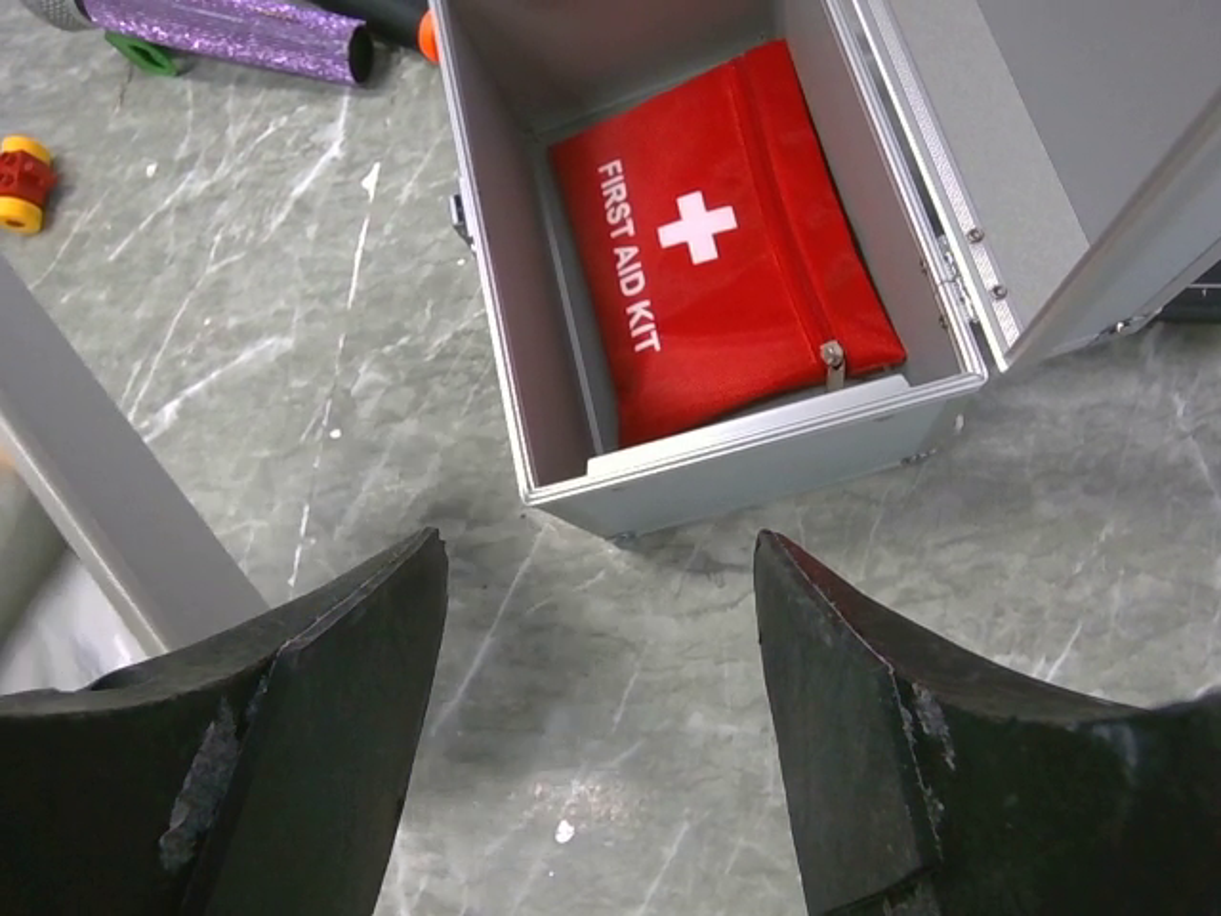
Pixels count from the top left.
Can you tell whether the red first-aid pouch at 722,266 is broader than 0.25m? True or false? False
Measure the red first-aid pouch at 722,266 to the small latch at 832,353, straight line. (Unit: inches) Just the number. 2.7
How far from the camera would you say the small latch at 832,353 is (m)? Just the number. 0.321
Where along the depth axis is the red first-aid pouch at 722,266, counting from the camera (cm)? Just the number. 34.9
